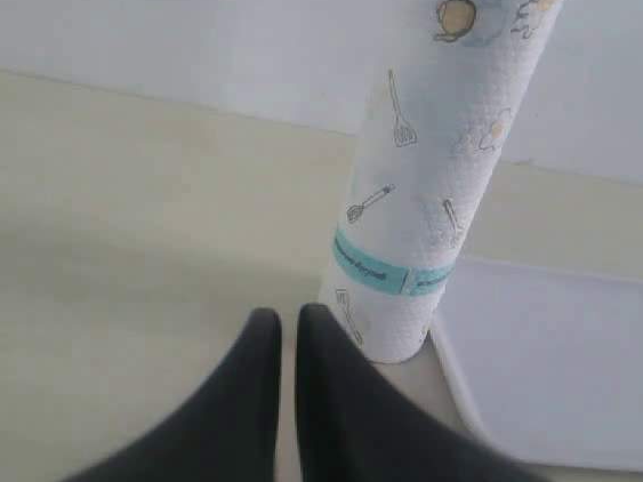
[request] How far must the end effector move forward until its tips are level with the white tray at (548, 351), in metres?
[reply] 0.254 m
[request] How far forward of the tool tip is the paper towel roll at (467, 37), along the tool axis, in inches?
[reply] 6.9 in
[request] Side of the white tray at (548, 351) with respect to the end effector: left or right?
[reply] right
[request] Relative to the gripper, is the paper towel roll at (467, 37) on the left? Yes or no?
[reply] no
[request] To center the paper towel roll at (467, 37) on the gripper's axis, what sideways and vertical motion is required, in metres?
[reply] right 0.081 m and up 0.060 m
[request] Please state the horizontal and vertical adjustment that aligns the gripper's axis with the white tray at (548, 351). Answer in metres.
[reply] right 0.188 m and down 0.161 m
